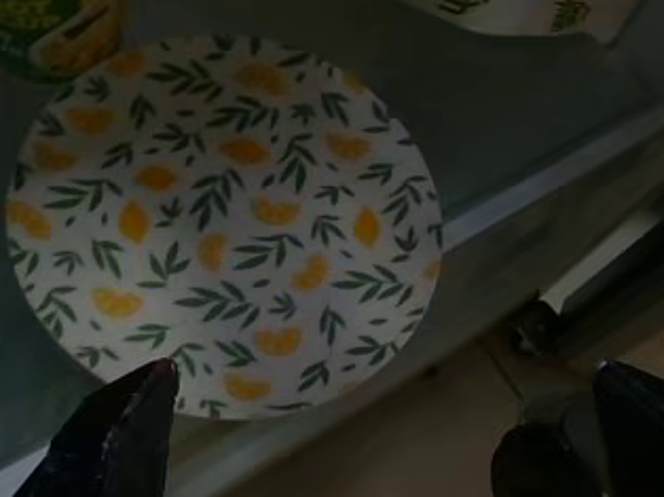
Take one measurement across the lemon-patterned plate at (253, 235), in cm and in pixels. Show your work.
True size: about 13.6 cm
Edge pixels: (25, 140), (424, 306)
Size in pixels = sqrt((424 - 25)^2 + (306 - 140)^2) = 432 px
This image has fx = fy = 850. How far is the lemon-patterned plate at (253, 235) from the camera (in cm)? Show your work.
Distance from the camera = focal length * true size / size in pixels = 850 * 13.6 / 432 = 26.8 cm
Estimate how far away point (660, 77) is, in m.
0.328
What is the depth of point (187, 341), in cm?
25.6
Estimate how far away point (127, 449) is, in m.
0.085
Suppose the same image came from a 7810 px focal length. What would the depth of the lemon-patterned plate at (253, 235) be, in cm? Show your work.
Distance from the camera = focal length * true size / size in pixels = 7810 * 13.6 / 432 = 245.9 cm
